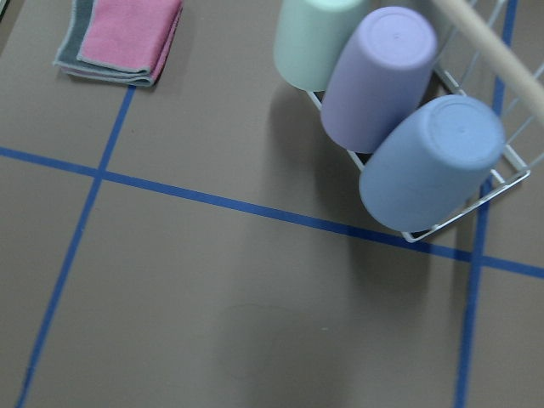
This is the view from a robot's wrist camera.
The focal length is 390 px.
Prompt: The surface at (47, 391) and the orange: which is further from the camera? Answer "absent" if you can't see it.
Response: absent

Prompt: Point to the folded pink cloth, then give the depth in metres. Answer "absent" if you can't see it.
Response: (128, 35), 0.468m

